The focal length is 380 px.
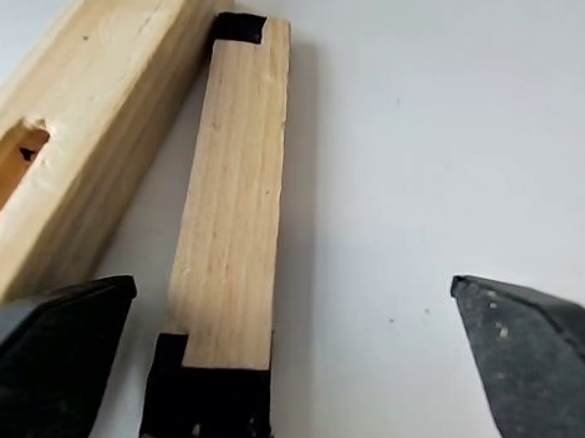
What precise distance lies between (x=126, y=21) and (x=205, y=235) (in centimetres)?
6.9

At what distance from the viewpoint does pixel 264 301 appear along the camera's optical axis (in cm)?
8.8

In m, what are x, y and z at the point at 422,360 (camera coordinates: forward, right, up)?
(0.094, 0.034, -0.037)

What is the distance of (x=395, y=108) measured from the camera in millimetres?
139

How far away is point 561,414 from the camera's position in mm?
56

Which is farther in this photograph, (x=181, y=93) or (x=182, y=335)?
(x=181, y=93)

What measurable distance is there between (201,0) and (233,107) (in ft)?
0.133

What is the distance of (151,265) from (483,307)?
0.277 ft

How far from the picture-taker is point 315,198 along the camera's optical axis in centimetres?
11.7

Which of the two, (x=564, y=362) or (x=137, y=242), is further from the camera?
(x=137, y=242)

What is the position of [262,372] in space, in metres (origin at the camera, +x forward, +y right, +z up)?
(0.079, -0.007, -0.033)

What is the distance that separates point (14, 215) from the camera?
0.278 feet

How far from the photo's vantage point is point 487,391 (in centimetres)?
7.6

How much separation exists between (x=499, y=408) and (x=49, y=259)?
10.1cm

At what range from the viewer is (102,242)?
0.340ft

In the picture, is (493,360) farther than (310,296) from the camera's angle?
No

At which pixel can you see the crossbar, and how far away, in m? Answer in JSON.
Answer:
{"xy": [233, 207], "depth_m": 0.102}

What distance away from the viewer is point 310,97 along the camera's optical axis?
13.8cm
